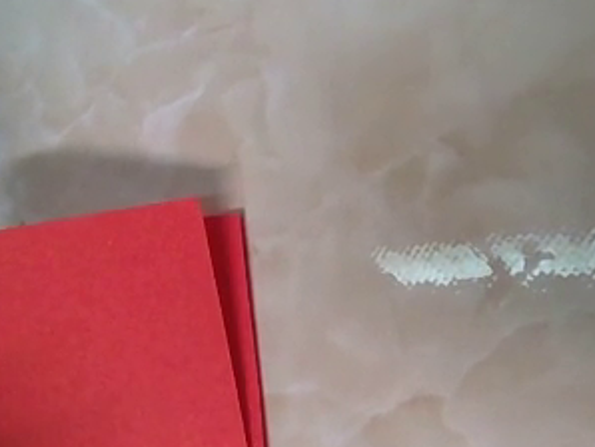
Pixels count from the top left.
In this image, which is closer: the spot at pixel (496, 256) or the spot at pixel (284, 2)? Tell me briefly. -> the spot at pixel (496, 256)
Is the spot at pixel (258, 440) less than 0.095 meters out from the lens? -> No
Which sits closer to the camera, the spot at pixel (552, 16) or the spot at pixel (298, 134), in this frame? Tell me briefly. -> The spot at pixel (552, 16) sits closer.
Who's closer to the camera, the spot at pixel (228, 24) or the spot at pixel (432, 154)? Tell me briefly. -> the spot at pixel (432, 154)
